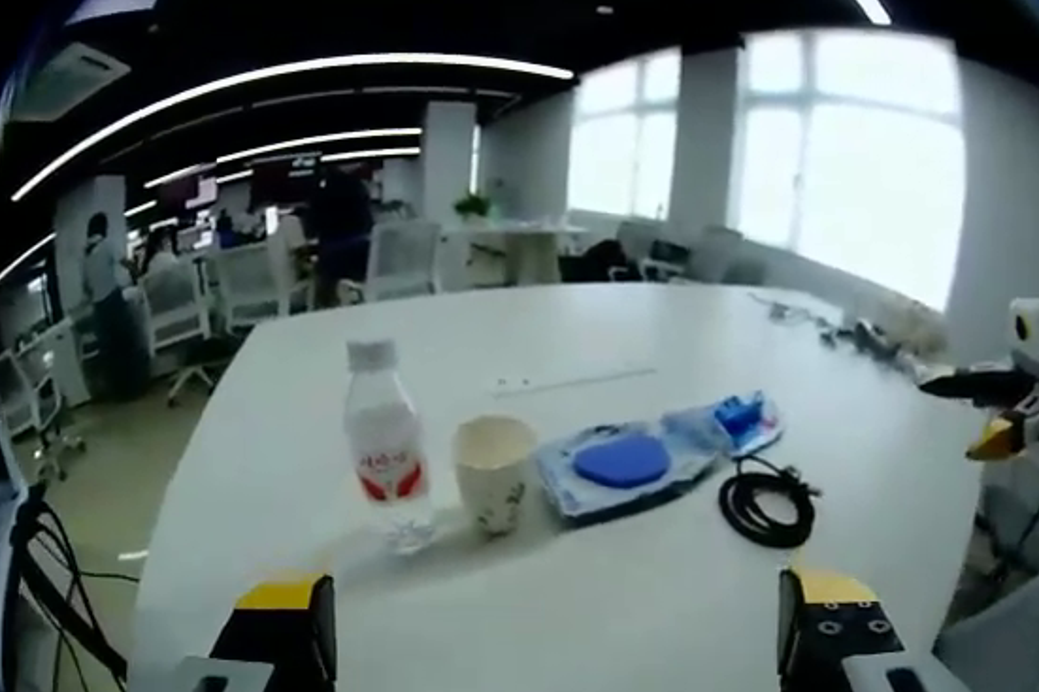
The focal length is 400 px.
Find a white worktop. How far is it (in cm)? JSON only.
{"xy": [655, 679], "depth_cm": 21.3}
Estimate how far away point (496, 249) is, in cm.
438.9
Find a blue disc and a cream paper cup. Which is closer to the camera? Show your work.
Blue disc: pixel (621, 461), depth ≈ 40.5 cm
Cream paper cup: pixel (493, 474), depth ≈ 28.3 cm
Comparison: 28.3 < 40.5
Closer to the camera: cream paper cup
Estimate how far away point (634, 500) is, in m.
0.373
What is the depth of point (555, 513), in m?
0.354
